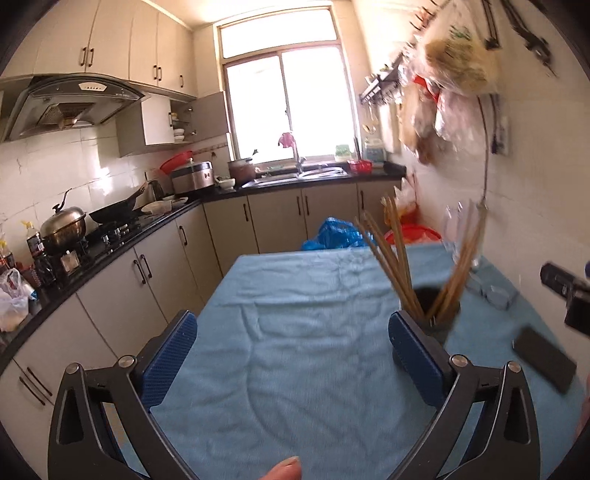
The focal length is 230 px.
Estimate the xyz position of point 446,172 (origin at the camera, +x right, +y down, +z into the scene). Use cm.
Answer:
(67.4, -32.5, 79.3)

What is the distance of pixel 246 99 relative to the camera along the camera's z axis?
1759 millimetres

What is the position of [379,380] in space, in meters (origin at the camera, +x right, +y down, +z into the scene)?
(0.116, 0.180, 0.251)

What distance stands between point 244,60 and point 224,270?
196.5 cm

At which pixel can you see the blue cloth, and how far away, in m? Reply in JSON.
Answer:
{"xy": [295, 295], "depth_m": 0.455}

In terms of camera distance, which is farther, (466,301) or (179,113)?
(179,113)

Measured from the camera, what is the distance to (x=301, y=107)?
1.754 m

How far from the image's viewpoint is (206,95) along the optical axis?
1651 millimetres

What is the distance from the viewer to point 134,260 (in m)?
0.865

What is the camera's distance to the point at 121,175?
1.268 meters

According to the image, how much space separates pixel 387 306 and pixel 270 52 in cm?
225.3

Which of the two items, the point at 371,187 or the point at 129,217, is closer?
the point at 129,217

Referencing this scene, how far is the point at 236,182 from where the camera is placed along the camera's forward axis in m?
1.759

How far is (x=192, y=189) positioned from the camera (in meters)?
1.463

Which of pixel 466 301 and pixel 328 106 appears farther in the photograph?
pixel 328 106

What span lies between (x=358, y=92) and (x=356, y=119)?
26.4cm

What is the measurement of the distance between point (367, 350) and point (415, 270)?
0.263m

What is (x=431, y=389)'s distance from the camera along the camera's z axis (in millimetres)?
60

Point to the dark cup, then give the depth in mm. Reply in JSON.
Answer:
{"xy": [439, 314], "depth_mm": 239}
